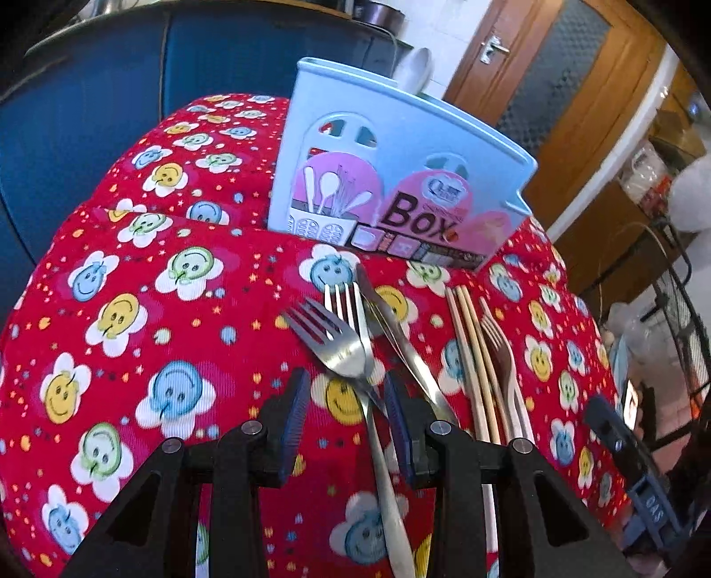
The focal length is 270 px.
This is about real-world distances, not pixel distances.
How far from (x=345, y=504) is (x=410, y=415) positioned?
2.33 inches

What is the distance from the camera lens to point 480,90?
0.91 metres

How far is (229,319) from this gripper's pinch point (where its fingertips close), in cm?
6.8

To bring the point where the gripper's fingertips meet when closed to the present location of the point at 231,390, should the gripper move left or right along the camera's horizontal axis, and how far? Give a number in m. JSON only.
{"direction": "left", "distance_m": 0.055}

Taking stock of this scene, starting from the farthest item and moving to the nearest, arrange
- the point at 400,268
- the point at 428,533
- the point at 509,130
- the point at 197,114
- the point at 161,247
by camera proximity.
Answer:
the point at 509,130
the point at 197,114
the point at 400,268
the point at 161,247
the point at 428,533

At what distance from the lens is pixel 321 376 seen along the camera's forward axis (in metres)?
0.13

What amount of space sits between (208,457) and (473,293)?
0.20 m

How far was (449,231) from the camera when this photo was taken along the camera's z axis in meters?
0.18

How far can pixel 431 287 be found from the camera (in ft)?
0.62

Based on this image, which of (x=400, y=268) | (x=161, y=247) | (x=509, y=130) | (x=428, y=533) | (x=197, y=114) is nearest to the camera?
(x=428, y=533)

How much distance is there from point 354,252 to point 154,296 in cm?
13.1

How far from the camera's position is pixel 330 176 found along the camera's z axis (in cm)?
14.3

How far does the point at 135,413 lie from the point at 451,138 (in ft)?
0.69

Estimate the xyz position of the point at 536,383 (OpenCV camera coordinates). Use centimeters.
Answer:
(14.2, 6.0, 16.7)

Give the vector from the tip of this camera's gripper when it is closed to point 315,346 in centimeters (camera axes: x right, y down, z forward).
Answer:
(-1.7, -1.4, 0.6)

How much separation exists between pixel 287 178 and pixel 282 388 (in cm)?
11.8

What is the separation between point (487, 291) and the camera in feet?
0.68

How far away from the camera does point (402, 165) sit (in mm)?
137

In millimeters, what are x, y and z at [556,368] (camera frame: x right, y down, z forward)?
(178, 55, 182)

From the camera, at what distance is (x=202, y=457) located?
6.6 cm

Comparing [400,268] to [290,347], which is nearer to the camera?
[290,347]

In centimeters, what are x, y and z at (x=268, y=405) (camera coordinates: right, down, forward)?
(-2.8, 3.5, 8.8)

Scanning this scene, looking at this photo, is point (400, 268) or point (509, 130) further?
point (509, 130)

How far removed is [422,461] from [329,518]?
65mm

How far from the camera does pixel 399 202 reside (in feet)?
0.52

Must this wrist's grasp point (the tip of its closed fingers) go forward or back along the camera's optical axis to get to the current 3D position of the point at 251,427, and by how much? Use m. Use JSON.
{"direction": "back", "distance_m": 0.056}

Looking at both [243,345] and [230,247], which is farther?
[230,247]
